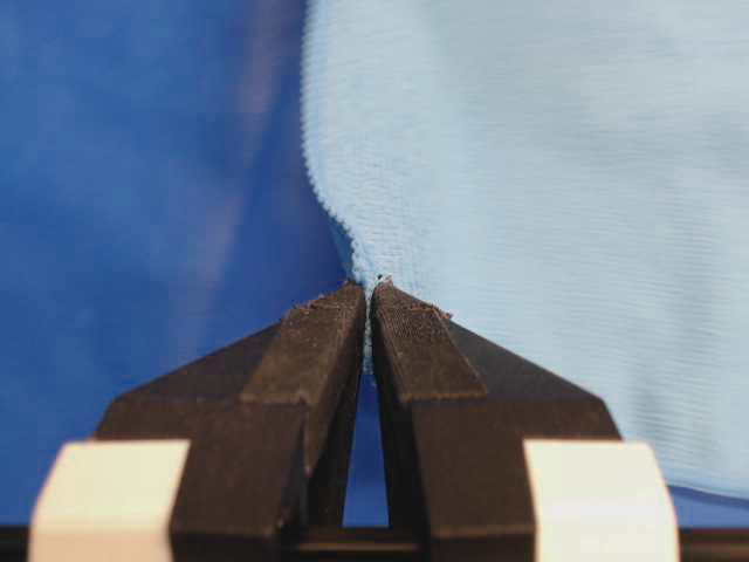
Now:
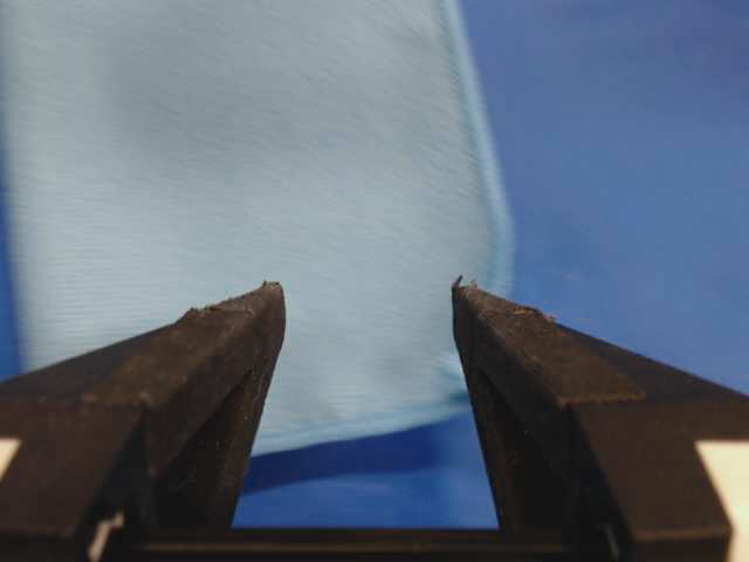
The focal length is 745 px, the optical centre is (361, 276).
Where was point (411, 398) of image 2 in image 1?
out of view
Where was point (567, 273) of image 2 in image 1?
out of view
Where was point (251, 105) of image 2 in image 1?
out of view
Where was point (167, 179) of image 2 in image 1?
out of view
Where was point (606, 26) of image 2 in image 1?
out of view
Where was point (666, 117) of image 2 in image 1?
out of view
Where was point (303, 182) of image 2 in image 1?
out of view
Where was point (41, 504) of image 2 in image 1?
on the gripper
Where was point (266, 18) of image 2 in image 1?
out of view
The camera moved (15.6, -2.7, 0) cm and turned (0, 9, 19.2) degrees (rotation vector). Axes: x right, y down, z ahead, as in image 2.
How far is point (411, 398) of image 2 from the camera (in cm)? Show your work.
Match in image 1: out of view, so can't triangulate
Depth ~ 22.8 cm
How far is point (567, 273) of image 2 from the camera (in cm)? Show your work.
Match in image 1: out of view, so can't triangulate
Depth ~ 23.6 cm
